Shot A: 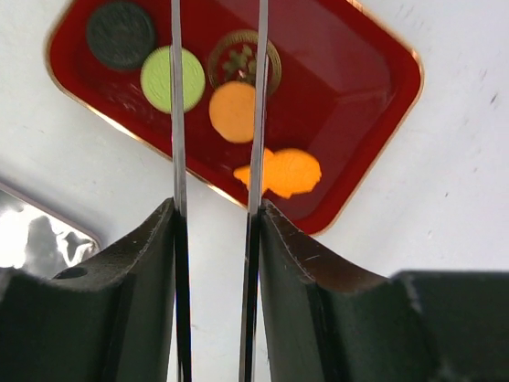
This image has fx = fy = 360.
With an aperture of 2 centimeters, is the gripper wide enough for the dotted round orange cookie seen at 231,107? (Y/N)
N
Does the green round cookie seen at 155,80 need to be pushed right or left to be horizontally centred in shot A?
right
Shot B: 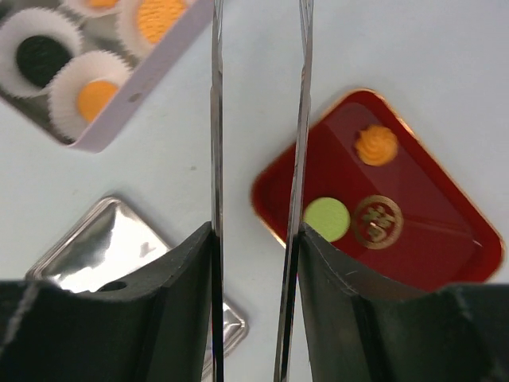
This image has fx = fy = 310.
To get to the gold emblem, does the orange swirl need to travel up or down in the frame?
down
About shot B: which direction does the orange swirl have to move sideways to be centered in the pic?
left
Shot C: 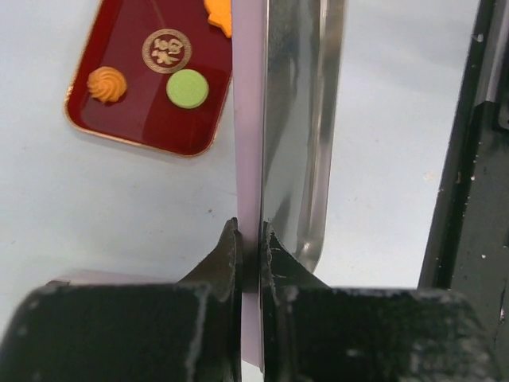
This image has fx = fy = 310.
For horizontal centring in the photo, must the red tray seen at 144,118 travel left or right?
right
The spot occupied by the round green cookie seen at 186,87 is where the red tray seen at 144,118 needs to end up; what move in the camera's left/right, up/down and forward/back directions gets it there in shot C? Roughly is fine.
5 centimeters right, 4 centimeters up, 0 centimeters back
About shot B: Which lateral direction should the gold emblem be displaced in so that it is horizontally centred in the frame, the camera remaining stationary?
left
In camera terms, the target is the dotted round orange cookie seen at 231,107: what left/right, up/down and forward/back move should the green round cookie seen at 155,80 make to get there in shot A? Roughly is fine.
5 centimeters right, 2 centimeters down, 1 centimeter forward
